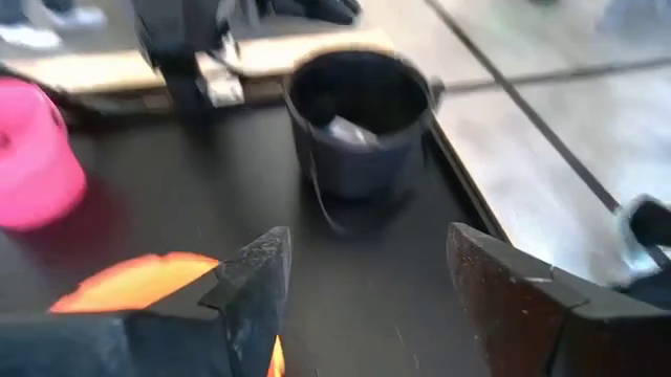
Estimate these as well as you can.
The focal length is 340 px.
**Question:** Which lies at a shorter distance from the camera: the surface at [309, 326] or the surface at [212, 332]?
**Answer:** The surface at [212, 332]

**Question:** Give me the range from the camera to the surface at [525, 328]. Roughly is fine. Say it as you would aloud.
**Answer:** Seven centimetres

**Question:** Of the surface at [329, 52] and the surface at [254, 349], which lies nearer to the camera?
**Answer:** The surface at [254, 349]

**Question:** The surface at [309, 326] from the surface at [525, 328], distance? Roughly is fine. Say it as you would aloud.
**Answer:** Thirty-three centimetres

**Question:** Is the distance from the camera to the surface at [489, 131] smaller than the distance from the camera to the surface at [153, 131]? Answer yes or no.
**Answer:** No

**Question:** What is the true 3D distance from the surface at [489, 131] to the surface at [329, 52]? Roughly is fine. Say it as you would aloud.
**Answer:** One hundred fifty-seven centimetres

